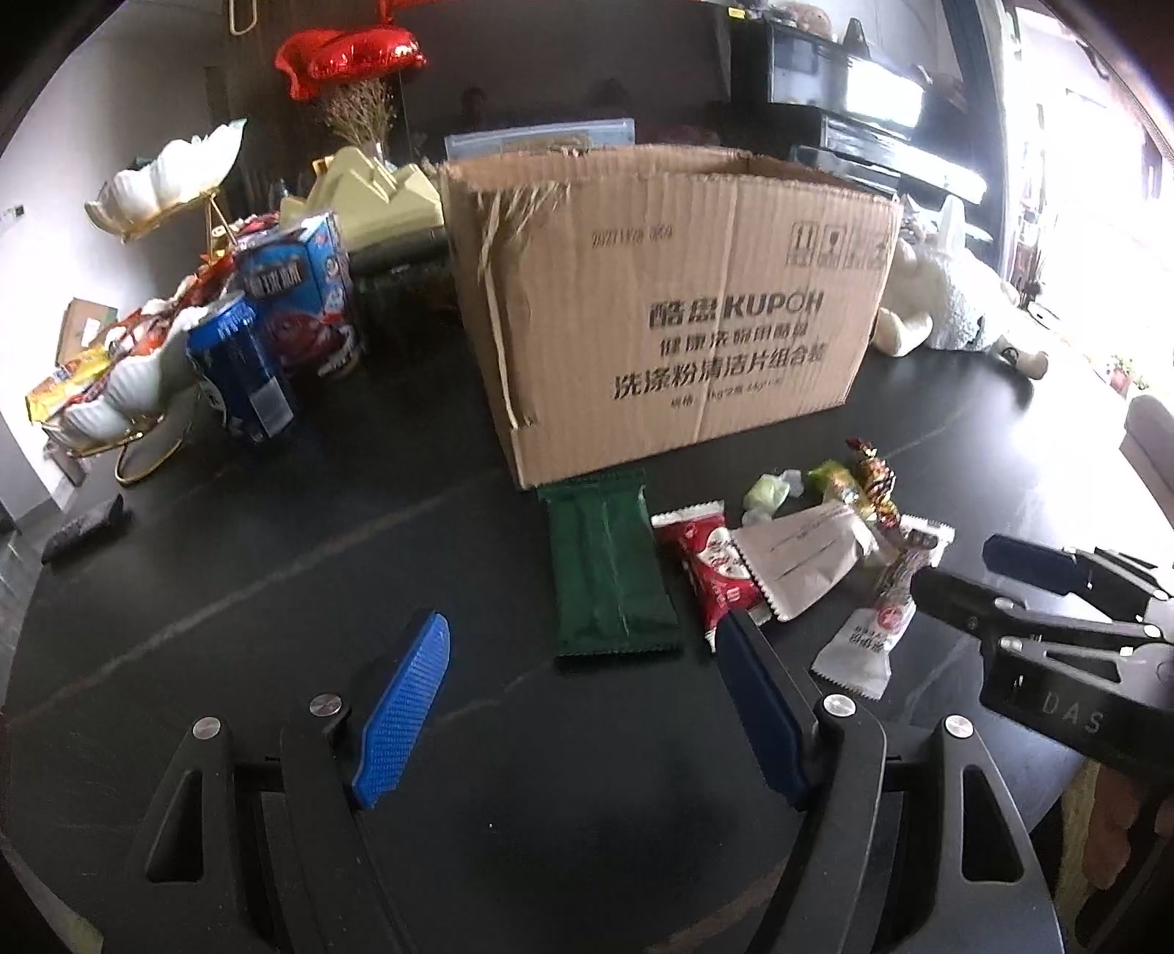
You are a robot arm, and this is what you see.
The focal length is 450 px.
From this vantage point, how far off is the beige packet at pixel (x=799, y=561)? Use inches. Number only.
7.0

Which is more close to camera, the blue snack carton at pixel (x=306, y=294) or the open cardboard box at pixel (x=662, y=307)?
open cardboard box

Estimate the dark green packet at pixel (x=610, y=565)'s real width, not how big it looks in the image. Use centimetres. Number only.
4.6

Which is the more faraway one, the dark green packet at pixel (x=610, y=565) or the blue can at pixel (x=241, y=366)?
blue can

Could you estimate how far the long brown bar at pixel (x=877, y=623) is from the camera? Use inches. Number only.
6.1

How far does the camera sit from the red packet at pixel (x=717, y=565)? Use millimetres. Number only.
177

